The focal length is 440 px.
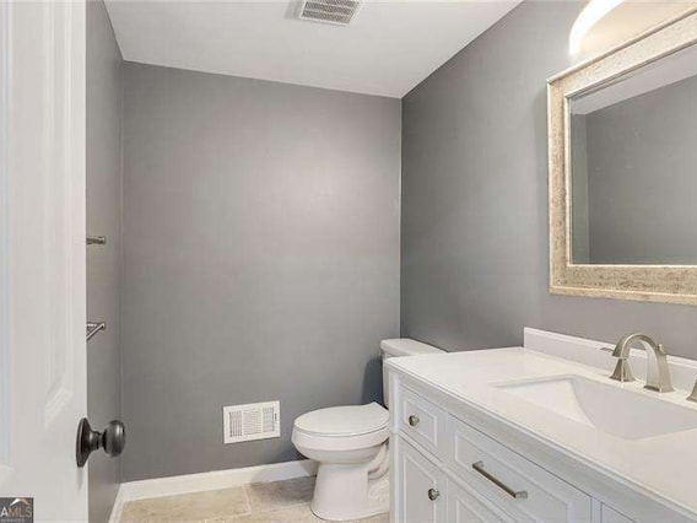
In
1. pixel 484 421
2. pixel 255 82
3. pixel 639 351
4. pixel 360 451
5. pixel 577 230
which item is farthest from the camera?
pixel 255 82

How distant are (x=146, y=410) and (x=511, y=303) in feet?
6.23

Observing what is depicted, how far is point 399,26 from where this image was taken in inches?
77.4

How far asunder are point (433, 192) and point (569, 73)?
3.19ft

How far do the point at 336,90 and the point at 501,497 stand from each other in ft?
7.61

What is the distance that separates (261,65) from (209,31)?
379mm

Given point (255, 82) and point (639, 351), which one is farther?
point (255, 82)

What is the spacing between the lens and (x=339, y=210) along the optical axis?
8.74ft

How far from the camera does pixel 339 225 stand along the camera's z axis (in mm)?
2662

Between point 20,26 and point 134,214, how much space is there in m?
1.98

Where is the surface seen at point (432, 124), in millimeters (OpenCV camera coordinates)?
(467, -760, 2438)

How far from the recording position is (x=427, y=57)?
7.42 feet

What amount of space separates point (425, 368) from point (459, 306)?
0.83 meters

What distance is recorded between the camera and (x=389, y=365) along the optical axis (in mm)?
1550

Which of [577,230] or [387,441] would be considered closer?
[577,230]

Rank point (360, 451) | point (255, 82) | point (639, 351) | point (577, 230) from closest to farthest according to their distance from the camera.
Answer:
point (639, 351), point (577, 230), point (360, 451), point (255, 82)

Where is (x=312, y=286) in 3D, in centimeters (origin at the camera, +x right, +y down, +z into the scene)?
(-21, 15, 260)

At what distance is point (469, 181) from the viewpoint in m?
2.10

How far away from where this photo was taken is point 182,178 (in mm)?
2378

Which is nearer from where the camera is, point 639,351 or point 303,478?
point 639,351

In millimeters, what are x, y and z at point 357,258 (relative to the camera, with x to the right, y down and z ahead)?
(57, -19, 2701)

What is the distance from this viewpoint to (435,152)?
2.41 meters

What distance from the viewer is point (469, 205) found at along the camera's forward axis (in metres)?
2.11
